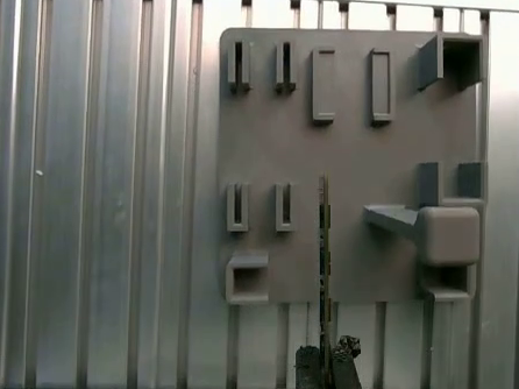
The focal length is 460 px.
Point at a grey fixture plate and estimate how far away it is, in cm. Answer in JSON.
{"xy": [278, 141], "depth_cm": 36.5}
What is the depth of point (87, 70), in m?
0.36
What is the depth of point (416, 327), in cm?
37.6
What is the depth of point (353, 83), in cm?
36.8
